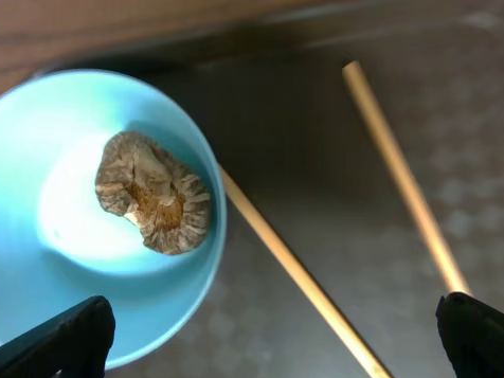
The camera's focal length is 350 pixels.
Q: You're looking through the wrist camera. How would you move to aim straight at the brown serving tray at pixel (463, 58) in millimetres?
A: 100 to the right and 56 up
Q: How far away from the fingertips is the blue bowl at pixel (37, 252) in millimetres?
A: 134
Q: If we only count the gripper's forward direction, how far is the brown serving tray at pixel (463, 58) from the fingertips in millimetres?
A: 123
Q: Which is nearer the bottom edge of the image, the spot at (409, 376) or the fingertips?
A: the spot at (409, 376)
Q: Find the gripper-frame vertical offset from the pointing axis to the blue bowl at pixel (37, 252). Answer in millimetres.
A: 27 down
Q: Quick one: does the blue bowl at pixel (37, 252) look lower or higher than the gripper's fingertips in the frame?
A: higher
